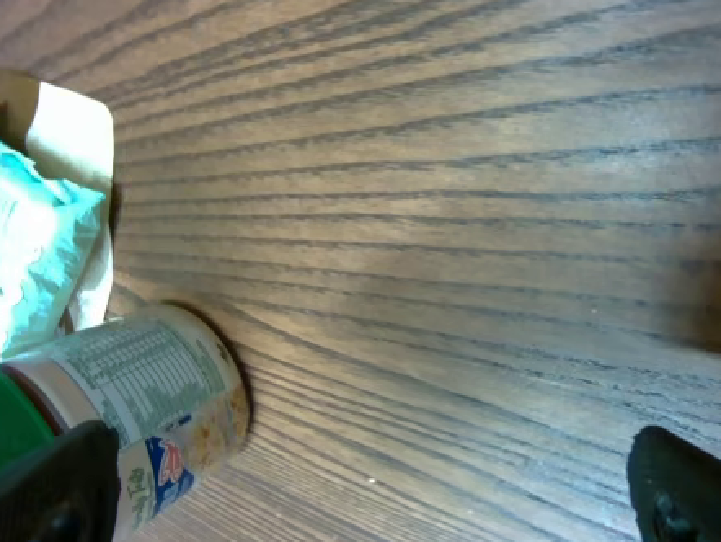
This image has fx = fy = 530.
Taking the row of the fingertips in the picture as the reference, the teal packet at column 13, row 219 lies above it.
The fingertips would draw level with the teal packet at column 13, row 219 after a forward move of 10.5 cm.
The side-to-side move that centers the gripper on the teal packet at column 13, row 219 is 13.5 cm to the left.
